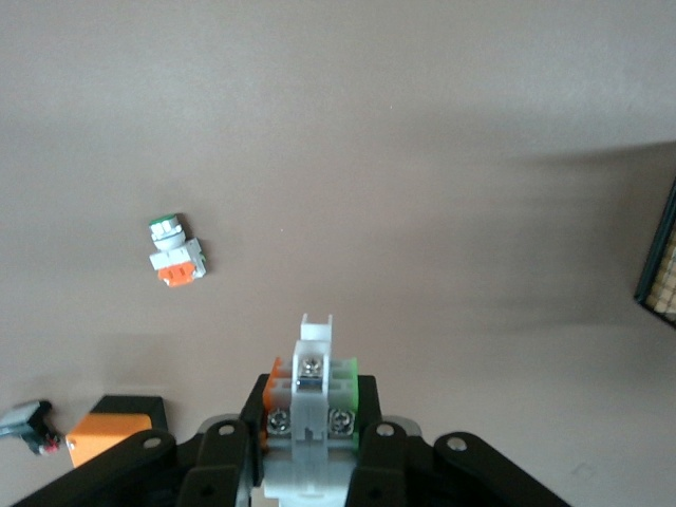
Question: Need depth of pixel x=499, y=396 from the camera. Answer in centimetres. No need to be exact.
Answer: 45 centimeters.

Question: Who's farther from the camera here, pixel x=479, y=480 or pixel x=99, y=146?
Answer: Pixel x=99, y=146.

Question: What's the depth to pixel x=606, y=219? Answer in centimetres. No need to be exact.
Answer: 38 centimeters.

